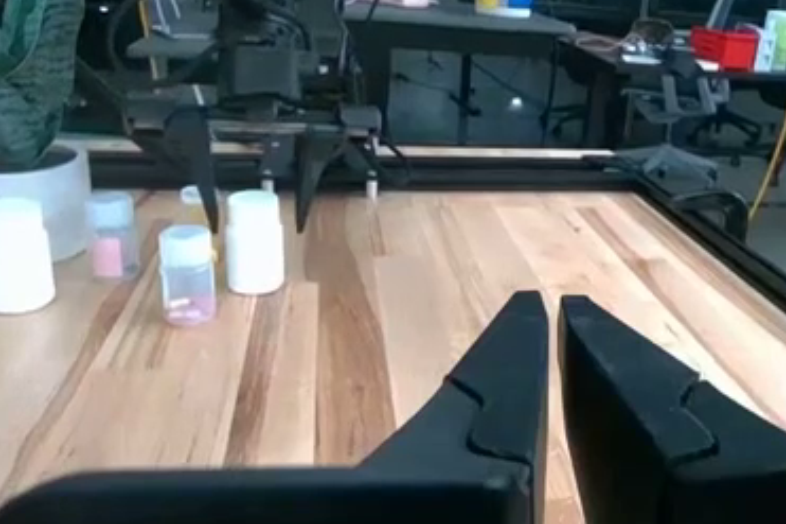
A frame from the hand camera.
1. Tell me how far into the scene the white ribbed cap at (255,206) sits, measured from the camera.
(A) 29.5 centimetres (B) 49.8 centimetres
(B)
2. How far is the white ribbed cap at (255,206) displaced sideways from the gripper fingers?
(A) right 18.7 centimetres (B) left 18.7 centimetres
(B)
